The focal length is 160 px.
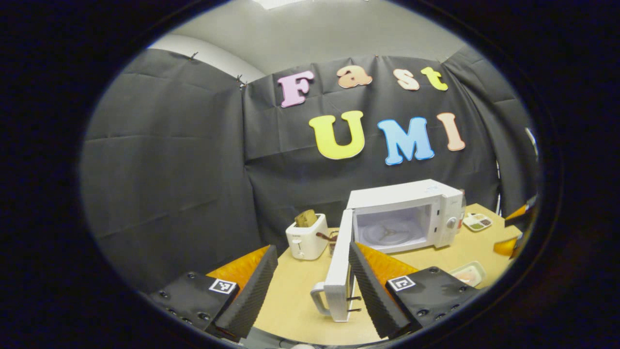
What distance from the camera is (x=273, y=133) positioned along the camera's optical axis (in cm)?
101.0

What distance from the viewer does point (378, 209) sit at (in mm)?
475

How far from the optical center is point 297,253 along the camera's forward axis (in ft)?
2.00

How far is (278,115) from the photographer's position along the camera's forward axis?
3.346 ft

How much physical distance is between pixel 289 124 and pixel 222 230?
0.88 metres

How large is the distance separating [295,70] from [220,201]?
50.42 inches

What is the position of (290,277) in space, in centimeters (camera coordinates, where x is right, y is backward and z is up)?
(-7.5, -48.7, -45.3)

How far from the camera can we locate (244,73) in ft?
5.12

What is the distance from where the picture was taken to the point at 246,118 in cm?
102.9

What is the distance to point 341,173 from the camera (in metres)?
0.92

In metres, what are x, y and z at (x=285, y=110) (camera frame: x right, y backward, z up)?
(-0.176, -1.015, 0.548)

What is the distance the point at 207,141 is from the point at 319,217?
0.80m

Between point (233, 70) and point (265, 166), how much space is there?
1.70m

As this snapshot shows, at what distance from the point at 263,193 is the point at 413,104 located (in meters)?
1.27

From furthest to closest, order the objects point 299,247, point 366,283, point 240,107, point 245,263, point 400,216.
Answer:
1. point 240,107
2. point 400,216
3. point 299,247
4. point 245,263
5. point 366,283

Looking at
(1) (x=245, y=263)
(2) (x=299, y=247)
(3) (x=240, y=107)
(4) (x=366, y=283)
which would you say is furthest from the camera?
(3) (x=240, y=107)

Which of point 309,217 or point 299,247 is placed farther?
point 309,217

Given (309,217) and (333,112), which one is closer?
(309,217)

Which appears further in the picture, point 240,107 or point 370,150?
point 240,107

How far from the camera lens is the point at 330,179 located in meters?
0.93

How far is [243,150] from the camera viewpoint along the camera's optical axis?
3.295 ft

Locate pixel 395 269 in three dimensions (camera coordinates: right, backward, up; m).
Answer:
(0.063, -0.080, -0.076)

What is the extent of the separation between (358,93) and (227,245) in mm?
1408
